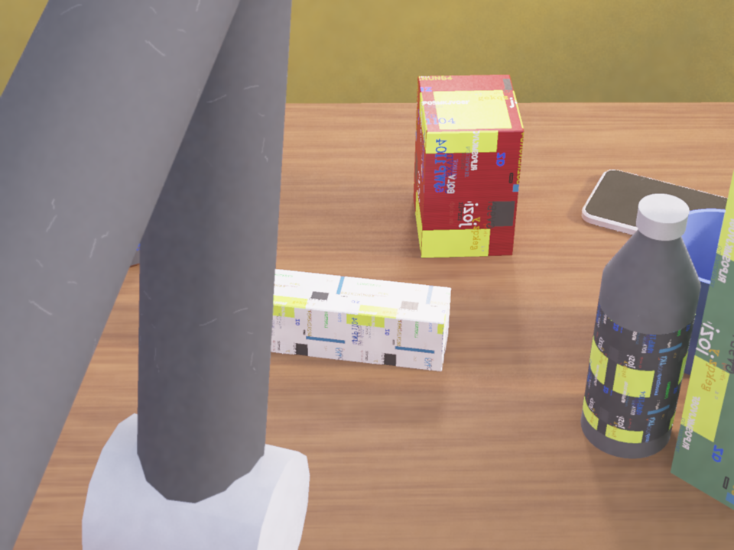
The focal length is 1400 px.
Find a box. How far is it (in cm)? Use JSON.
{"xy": [360, 320], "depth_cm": 97.8}
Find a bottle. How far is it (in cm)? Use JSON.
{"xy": [641, 334], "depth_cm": 86.4}
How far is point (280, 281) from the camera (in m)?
1.001
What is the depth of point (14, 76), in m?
0.464
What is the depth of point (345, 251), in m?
1.105
